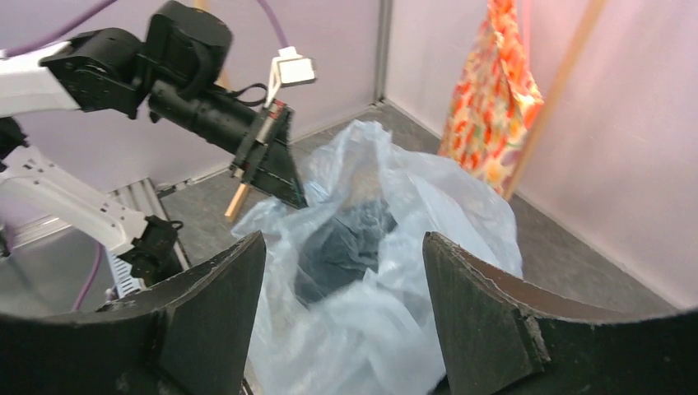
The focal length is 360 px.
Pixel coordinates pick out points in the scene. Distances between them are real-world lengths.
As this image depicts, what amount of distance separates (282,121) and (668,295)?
2.542 ft

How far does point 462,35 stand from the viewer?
2.710 ft

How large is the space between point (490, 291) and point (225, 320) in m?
0.071

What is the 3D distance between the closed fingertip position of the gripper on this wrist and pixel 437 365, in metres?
0.185

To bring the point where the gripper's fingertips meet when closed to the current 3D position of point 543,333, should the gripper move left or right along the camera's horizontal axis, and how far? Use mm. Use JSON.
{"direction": "right", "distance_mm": 34}

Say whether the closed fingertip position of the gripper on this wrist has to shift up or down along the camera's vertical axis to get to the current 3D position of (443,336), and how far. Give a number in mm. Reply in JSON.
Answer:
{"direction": "down", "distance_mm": 30}

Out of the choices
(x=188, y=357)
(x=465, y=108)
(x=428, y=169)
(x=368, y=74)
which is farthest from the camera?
(x=368, y=74)

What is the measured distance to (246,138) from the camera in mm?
374

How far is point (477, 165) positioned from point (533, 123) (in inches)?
5.29

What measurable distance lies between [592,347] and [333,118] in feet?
3.422

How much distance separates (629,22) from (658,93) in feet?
0.403

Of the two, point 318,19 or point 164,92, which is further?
point 318,19

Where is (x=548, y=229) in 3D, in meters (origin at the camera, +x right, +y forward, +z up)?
(0.440, 0.772, -0.067)

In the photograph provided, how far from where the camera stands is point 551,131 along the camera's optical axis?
74.1 cm

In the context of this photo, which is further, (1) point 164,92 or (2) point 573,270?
(2) point 573,270

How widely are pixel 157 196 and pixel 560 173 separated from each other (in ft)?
3.003

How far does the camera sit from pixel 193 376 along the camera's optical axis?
0.261 feet

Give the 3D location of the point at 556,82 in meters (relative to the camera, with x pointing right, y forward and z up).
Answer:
(0.335, 0.564, 0.185)

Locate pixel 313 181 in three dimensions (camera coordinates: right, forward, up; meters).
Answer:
(-0.041, 0.427, 0.021)

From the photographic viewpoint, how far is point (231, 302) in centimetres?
10.5

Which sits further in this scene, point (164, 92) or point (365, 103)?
point (365, 103)

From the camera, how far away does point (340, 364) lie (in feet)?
0.842

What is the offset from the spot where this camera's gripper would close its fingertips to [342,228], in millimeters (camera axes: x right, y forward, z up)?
(-5, 276, -19)

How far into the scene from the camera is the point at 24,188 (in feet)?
1.512

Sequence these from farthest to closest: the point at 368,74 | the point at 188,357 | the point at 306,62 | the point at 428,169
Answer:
1. the point at 368,74
2. the point at 306,62
3. the point at 428,169
4. the point at 188,357

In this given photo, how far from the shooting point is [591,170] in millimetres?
704

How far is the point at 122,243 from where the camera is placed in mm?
547
